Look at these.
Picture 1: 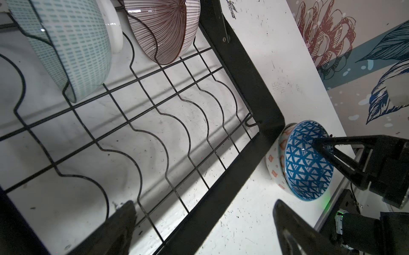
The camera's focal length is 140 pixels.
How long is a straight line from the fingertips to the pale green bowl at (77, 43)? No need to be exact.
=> Looks like 13 centimeters.
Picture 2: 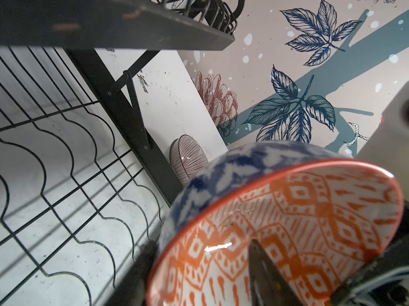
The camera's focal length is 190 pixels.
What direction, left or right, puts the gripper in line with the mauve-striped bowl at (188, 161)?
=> I'm going with left.
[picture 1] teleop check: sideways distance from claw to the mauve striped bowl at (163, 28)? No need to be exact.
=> Best guess: 5 centimeters left.
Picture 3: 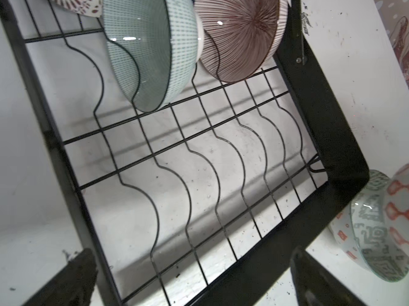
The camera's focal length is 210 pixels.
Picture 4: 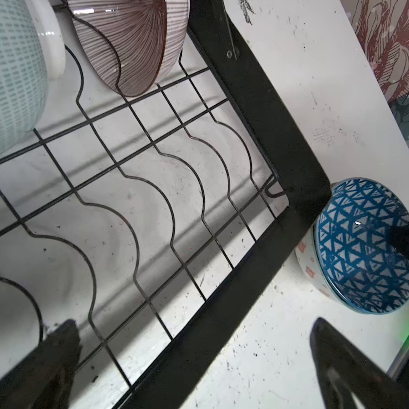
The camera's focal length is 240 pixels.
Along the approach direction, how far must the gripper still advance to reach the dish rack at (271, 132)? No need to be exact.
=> Around 17 centimeters to go.
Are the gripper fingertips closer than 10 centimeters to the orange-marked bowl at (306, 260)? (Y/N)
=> N
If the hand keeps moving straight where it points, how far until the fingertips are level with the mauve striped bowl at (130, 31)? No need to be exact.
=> Estimated 18 centimeters.
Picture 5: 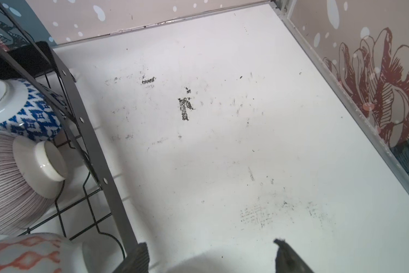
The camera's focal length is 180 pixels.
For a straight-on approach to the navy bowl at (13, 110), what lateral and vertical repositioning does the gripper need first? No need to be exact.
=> I'd say 25 centimeters left and 2 centimeters up.
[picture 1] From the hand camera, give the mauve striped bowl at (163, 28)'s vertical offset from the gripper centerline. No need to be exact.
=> Offset is 11 centimeters up.
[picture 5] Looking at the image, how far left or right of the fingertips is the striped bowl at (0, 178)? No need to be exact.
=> 20 centimeters left, roughly.
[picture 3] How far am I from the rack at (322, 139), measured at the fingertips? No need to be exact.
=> About 24 centimeters.
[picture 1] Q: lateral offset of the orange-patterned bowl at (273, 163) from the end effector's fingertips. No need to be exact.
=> Just about 11 centimeters right.
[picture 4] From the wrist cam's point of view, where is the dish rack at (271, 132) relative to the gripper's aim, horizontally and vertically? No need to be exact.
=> 8 centimeters right and 3 centimeters up, then it's aligned.
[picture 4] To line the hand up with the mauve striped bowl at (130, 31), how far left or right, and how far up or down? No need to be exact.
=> Slide 5 centimeters left and 11 centimeters up.
